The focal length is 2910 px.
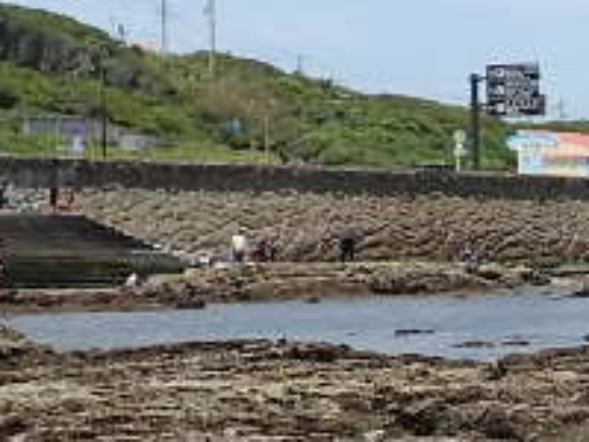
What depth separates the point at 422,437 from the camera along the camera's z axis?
1525 cm

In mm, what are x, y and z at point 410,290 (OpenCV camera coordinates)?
(1907, 1142, 48425)

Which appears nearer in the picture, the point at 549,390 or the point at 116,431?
the point at 116,431

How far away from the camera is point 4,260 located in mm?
43052

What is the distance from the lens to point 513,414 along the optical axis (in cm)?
1625

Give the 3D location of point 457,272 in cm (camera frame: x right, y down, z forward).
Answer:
(291, 93, 5259)

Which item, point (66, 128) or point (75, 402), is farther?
point (66, 128)

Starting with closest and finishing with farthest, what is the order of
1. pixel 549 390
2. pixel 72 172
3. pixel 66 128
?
pixel 549 390 < pixel 72 172 < pixel 66 128

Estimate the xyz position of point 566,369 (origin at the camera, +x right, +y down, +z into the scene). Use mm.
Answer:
(1924, 1063, 20784)

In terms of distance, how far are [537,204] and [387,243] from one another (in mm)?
6210

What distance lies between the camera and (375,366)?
20.9m

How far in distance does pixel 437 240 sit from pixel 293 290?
1658 centimetres

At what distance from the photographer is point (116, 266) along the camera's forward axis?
45529mm

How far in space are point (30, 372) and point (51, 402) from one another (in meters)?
3.41

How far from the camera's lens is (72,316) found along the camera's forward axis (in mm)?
36898

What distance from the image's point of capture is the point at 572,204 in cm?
6712

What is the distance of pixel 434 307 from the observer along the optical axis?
42689 mm

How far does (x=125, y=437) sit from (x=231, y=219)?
41.8 m

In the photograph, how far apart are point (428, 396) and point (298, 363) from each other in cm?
409

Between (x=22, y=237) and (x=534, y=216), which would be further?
(x=534, y=216)

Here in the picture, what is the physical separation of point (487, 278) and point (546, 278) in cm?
343

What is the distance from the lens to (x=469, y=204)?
63.8m

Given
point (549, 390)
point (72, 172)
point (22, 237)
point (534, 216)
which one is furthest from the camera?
point (534, 216)
